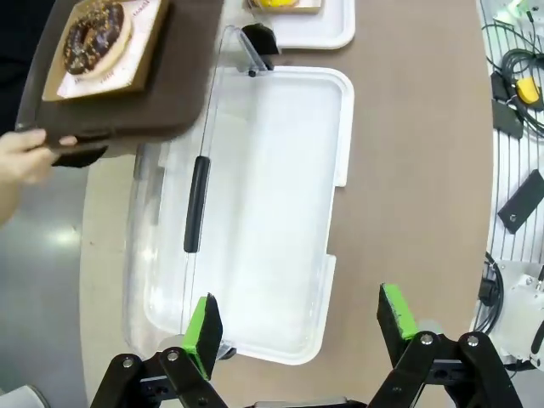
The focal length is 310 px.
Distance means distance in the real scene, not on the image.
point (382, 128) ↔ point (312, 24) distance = 213 millimeters
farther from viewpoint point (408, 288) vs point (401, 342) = point (408, 288)
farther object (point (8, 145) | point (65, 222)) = point (65, 222)
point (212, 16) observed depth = 227 millimeters
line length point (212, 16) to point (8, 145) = 262 millimeters
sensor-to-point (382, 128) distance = 440 millimeters
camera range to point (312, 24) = 450 millimeters
